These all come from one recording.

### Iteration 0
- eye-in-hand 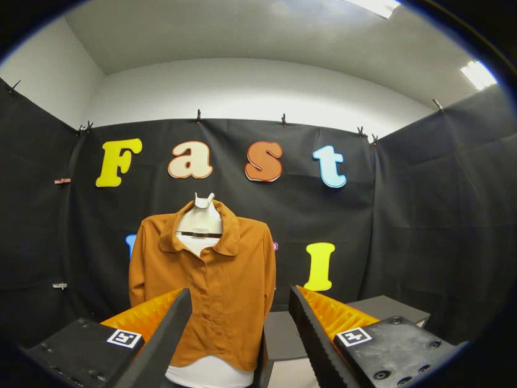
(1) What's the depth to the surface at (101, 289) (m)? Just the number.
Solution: 0.718
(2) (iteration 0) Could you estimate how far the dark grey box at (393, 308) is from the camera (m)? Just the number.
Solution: 0.496

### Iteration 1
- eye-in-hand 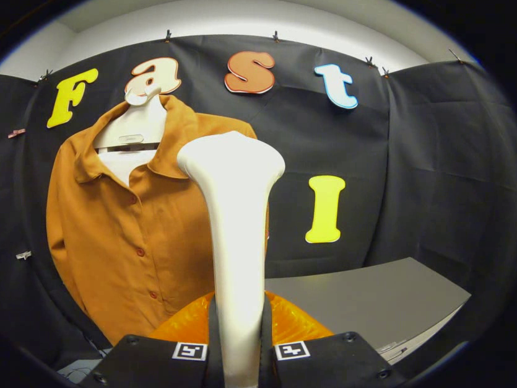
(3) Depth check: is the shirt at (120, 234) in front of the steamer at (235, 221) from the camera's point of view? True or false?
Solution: False

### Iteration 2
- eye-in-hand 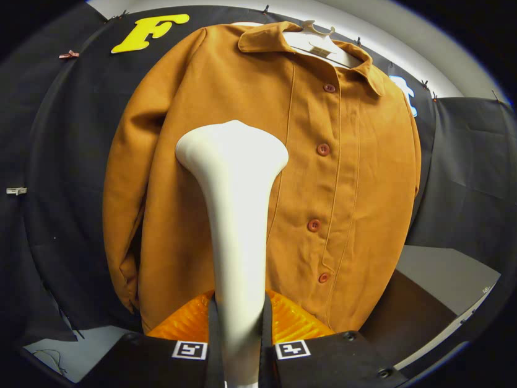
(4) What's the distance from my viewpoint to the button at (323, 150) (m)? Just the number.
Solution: 0.216
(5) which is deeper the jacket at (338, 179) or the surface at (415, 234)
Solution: surface at (415, 234)
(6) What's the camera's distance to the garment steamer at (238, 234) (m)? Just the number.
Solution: 0.116
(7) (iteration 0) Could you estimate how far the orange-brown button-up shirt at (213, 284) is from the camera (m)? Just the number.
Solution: 0.502
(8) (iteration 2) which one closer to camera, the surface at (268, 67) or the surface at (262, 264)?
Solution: surface at (262, 264)

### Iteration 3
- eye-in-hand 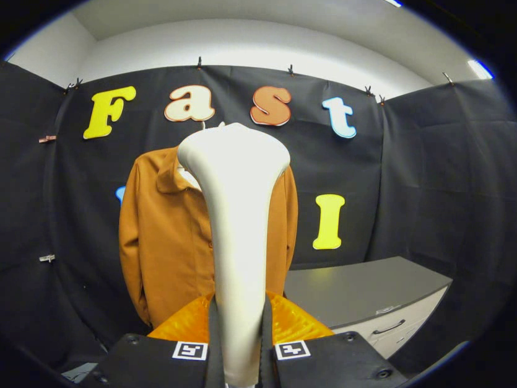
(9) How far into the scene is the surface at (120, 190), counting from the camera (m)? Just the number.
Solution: 0.726
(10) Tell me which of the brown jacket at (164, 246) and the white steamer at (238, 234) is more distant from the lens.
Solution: brown jacket
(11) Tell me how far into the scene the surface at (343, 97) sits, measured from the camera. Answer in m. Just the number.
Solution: 0.988
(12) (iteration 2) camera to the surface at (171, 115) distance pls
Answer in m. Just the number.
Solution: 0.179
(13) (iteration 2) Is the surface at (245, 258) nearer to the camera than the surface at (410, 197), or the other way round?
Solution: surface at (245, 258)
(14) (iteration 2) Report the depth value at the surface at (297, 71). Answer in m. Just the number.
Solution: 0.205
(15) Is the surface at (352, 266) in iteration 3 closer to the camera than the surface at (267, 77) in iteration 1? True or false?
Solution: True
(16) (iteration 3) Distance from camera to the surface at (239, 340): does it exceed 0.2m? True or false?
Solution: False
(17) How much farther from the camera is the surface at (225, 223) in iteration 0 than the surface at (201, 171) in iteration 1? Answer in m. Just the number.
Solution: 0.423
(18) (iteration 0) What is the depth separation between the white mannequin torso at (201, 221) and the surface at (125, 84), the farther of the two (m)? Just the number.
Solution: 0.730
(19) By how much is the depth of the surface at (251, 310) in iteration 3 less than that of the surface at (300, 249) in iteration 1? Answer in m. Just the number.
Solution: 0.670
